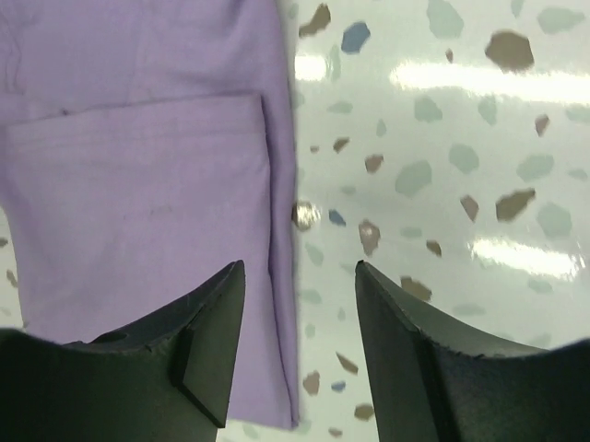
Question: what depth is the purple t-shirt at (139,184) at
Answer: 24.8 centimeters

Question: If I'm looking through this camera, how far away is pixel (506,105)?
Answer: 16.7 centimeters

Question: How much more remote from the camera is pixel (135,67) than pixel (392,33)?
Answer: 5.0 centimeters

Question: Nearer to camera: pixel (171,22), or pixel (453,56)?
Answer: Pixel (453,56)

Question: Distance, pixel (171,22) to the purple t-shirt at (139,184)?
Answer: 10.5 centimeters

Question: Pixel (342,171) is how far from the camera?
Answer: 20.1 centimeters

